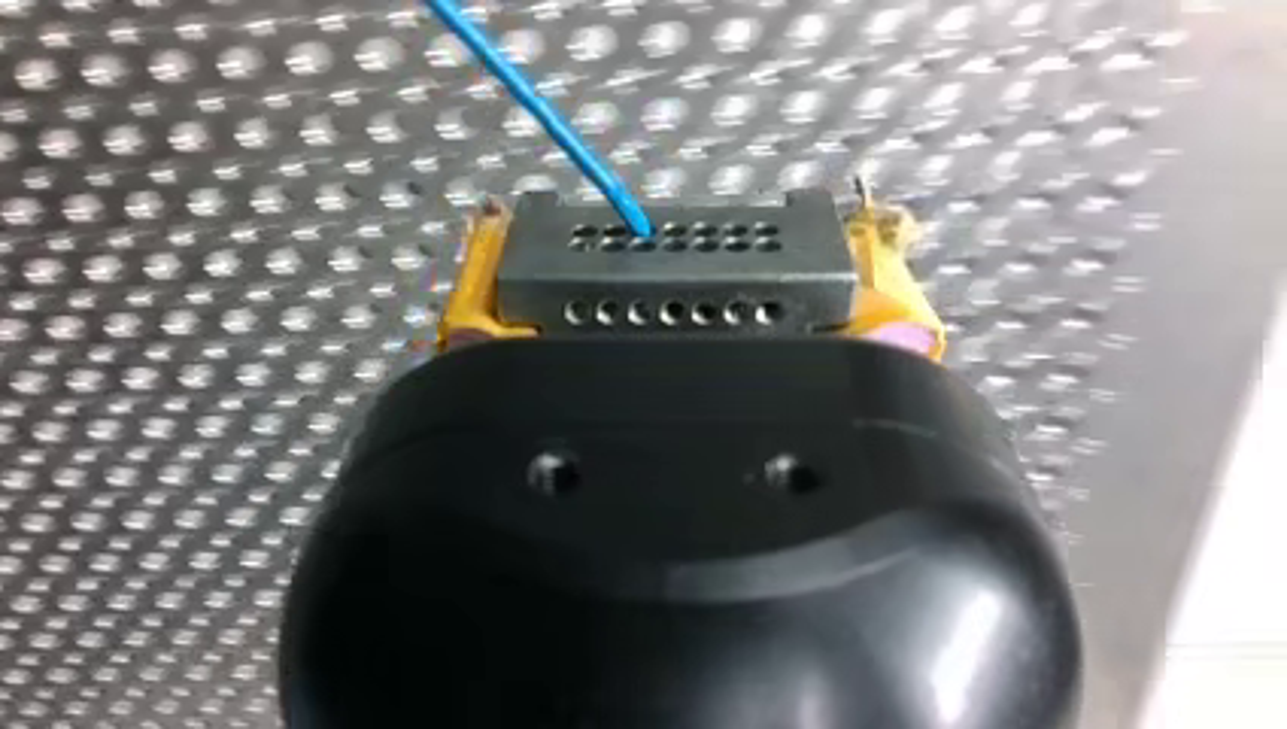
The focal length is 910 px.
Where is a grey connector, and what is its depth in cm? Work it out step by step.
Pixel: (675, 271)
Edge pixels: (499, 262), (851, 262)
Size in pixels = 851 - 499 = 352 px
Physical size ≈ 4.8 cm
Distance = focal length × physical size / size in pixels = 910 × 4.8 / 352 = 12.4 cm
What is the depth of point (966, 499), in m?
0.077
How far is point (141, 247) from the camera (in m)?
0.292
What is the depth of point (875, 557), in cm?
7.2
